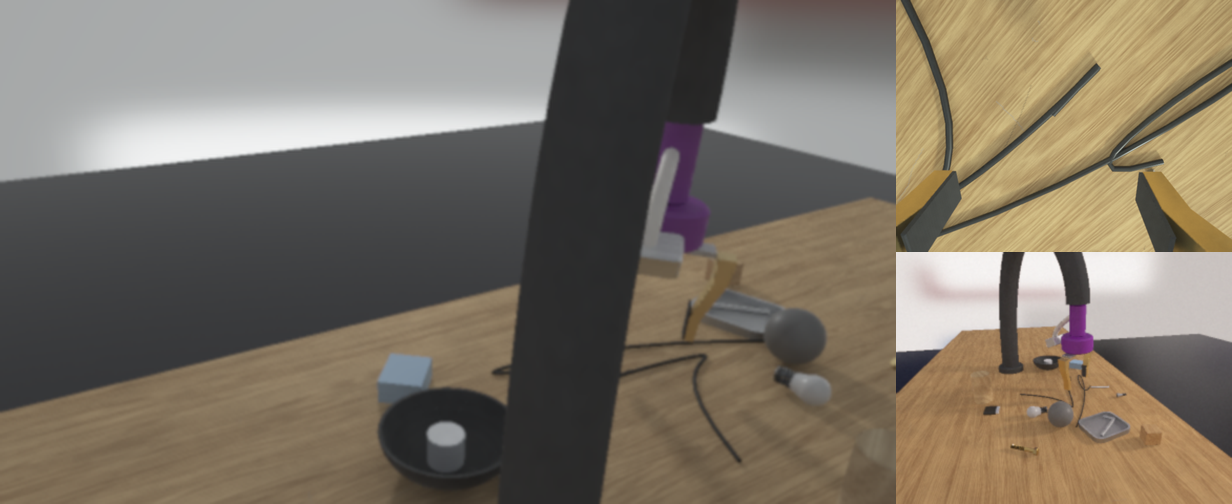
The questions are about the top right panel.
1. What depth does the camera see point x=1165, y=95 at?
Point x=1165, y=95 sits about 137 millimetres away.
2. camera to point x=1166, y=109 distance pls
136 millimetres or so.
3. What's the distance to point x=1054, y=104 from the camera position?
It's 137 millimetres away.
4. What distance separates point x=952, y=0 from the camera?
I'd say 117 millimetres.
